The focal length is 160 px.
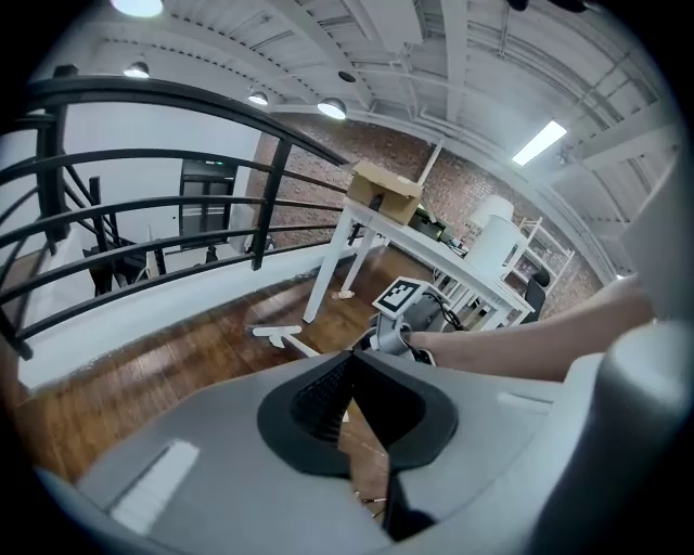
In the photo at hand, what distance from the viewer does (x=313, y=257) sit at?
151.2cm

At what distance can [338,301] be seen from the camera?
1.300 meters

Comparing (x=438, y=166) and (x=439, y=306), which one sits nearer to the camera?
(x=439, y=306)

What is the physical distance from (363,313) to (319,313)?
38.0cm

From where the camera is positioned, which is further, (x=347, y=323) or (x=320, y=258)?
(x=320, y=258)

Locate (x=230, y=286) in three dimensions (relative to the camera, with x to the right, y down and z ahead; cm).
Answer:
(-69.5, 8.7, 84.9)

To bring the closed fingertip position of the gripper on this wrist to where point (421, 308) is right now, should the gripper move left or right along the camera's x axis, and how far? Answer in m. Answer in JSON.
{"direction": "right", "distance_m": 0.097}

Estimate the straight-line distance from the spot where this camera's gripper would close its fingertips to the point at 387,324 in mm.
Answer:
96

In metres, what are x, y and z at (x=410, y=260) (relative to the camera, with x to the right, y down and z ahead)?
(1.317, -0.240, 3.315)

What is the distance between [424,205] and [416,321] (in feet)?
1.630

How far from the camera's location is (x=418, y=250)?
1.908ft

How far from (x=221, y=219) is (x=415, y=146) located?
18.928 feet

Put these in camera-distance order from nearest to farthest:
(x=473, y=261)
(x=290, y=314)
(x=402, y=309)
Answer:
(x=402, y=309) < (x=473, y=261) < (x=290, y=314)

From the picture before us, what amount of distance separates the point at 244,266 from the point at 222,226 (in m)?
4.787

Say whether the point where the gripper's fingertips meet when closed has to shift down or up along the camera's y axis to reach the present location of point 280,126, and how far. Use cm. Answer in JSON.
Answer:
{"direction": "up", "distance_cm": 71.6}

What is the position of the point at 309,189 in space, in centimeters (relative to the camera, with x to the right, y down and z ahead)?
(-101.6, -221.5, 404.1)

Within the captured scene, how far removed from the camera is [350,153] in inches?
134.77

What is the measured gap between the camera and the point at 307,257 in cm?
146.0

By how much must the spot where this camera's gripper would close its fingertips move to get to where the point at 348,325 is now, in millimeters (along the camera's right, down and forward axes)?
(-2, 325, 1010)

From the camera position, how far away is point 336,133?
3441 mm

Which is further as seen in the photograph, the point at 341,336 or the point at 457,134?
the point at 457,134

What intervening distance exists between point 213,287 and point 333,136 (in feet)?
14.839

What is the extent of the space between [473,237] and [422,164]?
1.823 metres

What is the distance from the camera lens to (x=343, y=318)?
1165 millimetres

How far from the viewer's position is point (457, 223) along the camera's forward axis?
285.1 cm

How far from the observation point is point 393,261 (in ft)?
9.004

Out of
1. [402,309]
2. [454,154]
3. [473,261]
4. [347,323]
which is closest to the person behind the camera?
[402,309]
